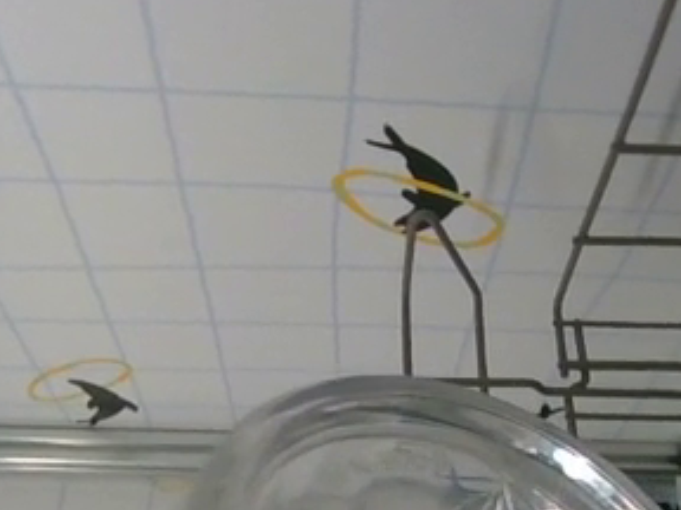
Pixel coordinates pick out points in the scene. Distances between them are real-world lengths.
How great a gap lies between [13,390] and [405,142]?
0.425 meters

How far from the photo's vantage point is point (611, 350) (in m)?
0.660

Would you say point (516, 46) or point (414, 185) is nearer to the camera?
point (516, 46)

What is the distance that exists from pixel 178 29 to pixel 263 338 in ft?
0.920

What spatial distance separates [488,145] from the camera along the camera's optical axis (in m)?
0.490

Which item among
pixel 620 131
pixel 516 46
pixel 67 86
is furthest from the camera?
pixel 67 86

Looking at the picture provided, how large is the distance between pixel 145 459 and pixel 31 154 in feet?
1.176

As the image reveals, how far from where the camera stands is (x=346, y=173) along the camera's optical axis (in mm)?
512

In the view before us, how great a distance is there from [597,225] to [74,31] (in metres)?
0.302

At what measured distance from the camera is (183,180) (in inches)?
20.58

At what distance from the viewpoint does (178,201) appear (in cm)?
53.7

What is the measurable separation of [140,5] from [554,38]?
18.5 cm

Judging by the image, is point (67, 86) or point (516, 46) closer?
point (516, 46)

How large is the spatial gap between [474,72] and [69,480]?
543 mm

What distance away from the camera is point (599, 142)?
48.5 centimetres

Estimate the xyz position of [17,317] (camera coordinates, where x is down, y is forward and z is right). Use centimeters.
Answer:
(4.4, 64.7, -22.5)

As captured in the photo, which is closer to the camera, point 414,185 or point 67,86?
point 67,86

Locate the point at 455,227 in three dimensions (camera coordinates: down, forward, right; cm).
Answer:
(-1.5, 54.9, 6.7)

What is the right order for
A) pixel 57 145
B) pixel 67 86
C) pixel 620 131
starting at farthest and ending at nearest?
1. pixel 57 145
2. pixel 67 86
3. pixel 620 131

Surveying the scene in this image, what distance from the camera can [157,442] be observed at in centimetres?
79.0

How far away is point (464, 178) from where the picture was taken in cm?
51.2

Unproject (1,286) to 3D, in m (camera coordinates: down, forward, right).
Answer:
(0.022, 0.616, -0.225)

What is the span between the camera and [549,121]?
473 mm
